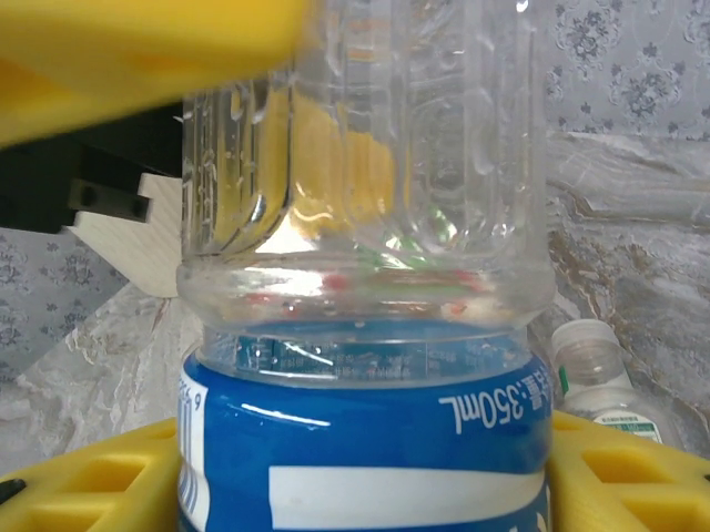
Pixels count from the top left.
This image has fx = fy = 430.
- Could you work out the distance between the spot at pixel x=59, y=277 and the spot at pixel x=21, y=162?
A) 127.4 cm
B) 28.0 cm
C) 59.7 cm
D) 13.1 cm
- C) 59.7 cm
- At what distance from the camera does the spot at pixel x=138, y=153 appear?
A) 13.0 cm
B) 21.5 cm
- A) 13.0 cm
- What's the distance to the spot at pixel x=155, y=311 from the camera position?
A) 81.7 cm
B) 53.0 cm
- B) 53.0 cm
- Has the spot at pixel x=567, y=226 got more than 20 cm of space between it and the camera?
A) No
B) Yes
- B) Yes
